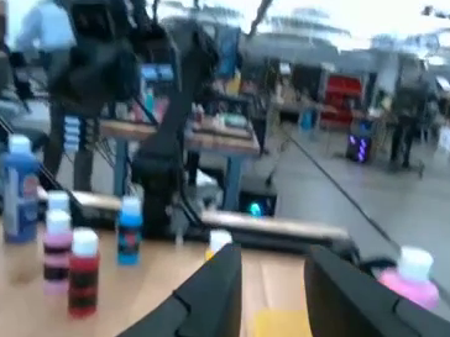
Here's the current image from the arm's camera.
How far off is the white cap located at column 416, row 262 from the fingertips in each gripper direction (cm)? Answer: 14.2 cm to the right, 12.2 cm down, 20.9 cm forward
